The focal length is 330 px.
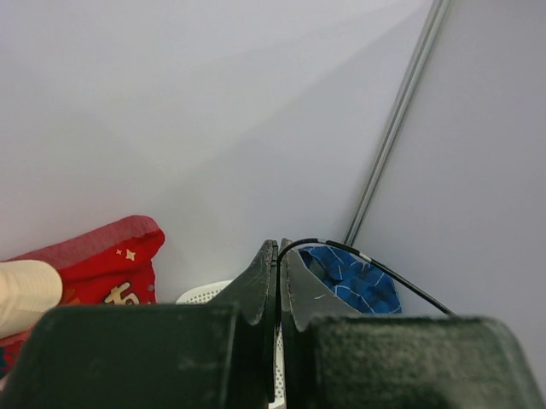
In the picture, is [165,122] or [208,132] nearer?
[165,122]

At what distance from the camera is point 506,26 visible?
26.53 inches

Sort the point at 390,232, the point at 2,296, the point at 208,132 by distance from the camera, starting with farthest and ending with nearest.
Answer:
the point at 390,232
the point at 208,132
the point at 2,296

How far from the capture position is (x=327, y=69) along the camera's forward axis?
2.399 feet

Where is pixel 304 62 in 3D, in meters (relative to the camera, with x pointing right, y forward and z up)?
(0.056, 0.696, 0.299)

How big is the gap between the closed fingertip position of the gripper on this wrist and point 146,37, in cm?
52.4

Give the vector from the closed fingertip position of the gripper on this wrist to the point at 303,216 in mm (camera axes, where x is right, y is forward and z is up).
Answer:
(71, 783, -14)

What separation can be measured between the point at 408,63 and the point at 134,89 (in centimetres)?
66.0

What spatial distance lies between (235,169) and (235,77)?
20.1 cm

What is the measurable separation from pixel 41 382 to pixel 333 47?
783 mm

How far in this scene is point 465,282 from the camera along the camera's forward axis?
2.522ft

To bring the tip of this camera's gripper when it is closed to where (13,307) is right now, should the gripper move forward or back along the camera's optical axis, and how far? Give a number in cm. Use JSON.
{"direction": "forward", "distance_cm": 32.1}

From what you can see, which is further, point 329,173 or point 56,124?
point 329,173

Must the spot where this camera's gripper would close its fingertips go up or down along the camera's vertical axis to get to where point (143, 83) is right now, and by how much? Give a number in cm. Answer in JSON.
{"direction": "up", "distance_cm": 22.7}

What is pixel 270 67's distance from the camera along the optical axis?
66.5 centimetres

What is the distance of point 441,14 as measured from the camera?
779 millimetres

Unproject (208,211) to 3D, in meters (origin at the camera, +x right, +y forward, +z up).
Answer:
(-0.159, 0.771, -0.015)

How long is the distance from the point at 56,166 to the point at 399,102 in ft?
2.620

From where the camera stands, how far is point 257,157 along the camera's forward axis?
29.92 inches

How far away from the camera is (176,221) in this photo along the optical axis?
2.431 ft

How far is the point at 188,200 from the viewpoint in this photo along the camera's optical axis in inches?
28.71

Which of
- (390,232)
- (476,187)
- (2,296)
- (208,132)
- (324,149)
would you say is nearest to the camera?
(2,296)

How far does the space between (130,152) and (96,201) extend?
0.385 ft

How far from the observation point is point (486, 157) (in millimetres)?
717

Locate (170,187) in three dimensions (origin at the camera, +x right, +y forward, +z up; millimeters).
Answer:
(-223, 692, 37)

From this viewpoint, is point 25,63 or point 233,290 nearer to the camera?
point 233,290

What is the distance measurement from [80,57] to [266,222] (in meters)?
0.537
